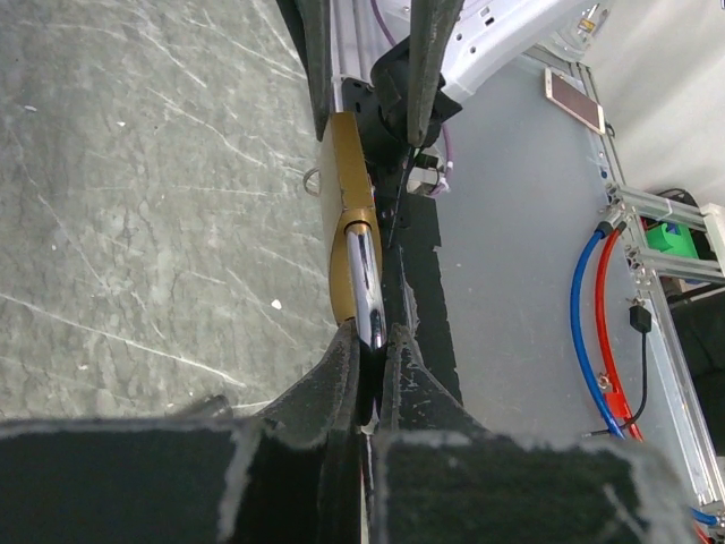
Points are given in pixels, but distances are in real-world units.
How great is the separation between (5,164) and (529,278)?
566mm

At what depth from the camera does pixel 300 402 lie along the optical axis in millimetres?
86

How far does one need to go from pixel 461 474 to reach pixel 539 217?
2.370 feet

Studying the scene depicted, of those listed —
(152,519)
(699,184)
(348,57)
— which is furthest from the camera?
(699,184)

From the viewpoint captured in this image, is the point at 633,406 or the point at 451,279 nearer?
the point at 451,279

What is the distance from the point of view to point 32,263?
39.3 cm

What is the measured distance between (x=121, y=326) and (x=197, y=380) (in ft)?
0.24

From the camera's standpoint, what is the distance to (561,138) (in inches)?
31.72

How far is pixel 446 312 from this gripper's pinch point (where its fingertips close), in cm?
41.4

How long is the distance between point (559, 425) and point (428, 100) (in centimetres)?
50.9

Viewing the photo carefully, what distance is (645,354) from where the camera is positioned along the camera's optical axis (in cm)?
68.6

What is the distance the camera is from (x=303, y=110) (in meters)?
0.57

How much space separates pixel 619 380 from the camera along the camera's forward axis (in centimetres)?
64.0

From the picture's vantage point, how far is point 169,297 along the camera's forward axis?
1.408 feet

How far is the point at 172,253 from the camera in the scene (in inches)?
17.48

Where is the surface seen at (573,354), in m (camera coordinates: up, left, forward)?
(-0.109, -0.280, 0.625)

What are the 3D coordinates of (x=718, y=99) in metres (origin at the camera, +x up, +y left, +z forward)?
(0.545, -1.121, 1.443)

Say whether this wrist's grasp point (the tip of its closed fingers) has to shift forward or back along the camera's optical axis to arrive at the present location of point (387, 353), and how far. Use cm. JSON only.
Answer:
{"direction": "back", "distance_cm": 3.5}

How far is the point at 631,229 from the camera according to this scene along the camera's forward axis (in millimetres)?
791

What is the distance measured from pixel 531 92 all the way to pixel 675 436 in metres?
0.59

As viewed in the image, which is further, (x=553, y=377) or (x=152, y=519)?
(x=553, y=377)

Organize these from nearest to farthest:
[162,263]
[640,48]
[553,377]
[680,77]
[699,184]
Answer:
[162,263]
[553,377]
[640,48]
[680,77]
[699,184]

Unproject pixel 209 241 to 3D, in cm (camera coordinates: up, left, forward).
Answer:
(2.8, 14.0, 46.3)

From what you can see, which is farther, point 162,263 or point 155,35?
point 155,35

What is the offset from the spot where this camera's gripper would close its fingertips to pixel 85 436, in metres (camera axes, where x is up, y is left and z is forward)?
(0.007, 0.025, -0.114)

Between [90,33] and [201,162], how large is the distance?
0.526 feet

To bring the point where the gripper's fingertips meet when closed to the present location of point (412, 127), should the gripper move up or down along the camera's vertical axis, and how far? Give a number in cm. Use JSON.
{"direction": "up", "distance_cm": 7.3}
